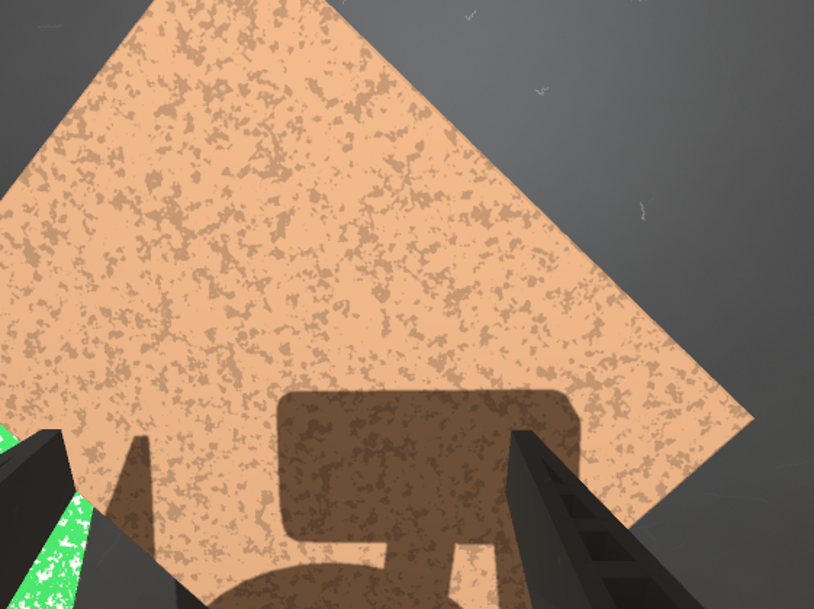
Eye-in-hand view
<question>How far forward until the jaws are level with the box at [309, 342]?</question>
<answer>Roughly 4.1 cm.</answer>
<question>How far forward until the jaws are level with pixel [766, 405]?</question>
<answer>Roughly 10.8 cm.</answer>
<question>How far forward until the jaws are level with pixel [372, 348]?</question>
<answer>Roughly 3.9 cm.</answer>
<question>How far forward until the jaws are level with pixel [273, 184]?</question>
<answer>Roughly 5.1 cm.</answer>
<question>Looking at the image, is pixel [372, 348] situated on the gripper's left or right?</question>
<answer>Right for pixel [372, 348].</answer>
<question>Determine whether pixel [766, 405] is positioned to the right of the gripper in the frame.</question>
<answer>Yep</answer>
